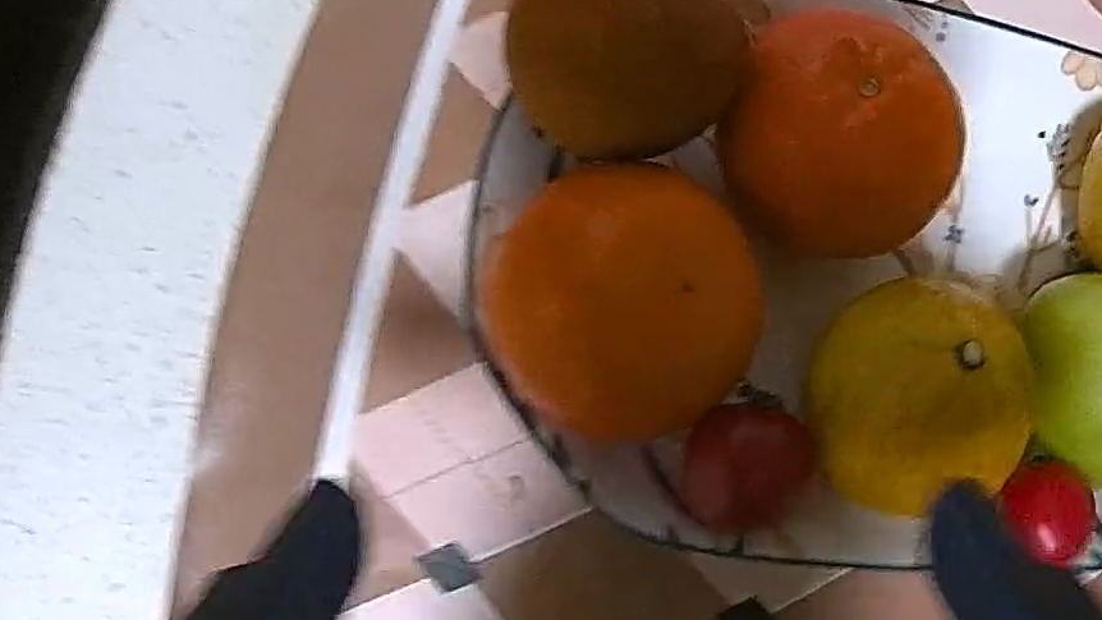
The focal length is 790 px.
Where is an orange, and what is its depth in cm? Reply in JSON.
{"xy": [624, 289], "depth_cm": 15.4}
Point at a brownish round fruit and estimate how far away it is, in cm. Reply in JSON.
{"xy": [624, 35], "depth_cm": 15.3}
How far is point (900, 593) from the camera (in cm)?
20.1
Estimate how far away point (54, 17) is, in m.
0.217
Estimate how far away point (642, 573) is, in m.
0.198
